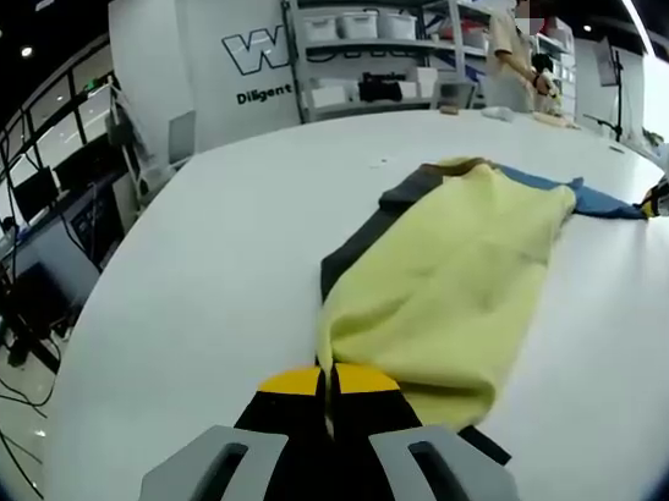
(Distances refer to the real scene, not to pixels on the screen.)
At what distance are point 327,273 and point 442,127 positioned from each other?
0.660 meters

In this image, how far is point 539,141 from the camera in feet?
1.770

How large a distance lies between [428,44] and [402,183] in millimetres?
2214

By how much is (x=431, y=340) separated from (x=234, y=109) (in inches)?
102.62

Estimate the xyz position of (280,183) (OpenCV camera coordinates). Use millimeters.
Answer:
(-87, -107, 403)

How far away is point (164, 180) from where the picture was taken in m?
1.791

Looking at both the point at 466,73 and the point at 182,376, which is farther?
the point at 466,73

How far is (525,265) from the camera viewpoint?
164mm

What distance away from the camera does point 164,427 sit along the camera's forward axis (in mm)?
113

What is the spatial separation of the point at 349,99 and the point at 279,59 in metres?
0.870

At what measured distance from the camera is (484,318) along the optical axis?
13.2cm

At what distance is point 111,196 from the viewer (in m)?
1.446

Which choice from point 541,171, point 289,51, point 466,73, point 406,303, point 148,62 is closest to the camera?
point 406,303

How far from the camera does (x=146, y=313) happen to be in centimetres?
20.0

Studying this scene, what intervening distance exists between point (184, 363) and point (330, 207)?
0.768ft

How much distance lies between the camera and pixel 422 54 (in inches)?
86.36

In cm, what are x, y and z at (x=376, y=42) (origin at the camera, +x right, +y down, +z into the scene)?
(33.3, -162.4, 152.1)

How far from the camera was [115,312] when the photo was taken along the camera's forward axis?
0.204 meters

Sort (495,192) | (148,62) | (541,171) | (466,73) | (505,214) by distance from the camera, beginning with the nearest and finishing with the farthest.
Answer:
1. (505,214)
2. (495,192)
3. (541,171)
4. (148,62)
5. (466,73)

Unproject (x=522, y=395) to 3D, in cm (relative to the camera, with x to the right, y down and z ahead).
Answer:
(11.2, 8.6, 10.5)

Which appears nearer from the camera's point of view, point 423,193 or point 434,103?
point 423,193

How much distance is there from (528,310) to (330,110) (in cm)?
199.8

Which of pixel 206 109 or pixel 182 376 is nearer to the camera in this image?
pixel 182 376
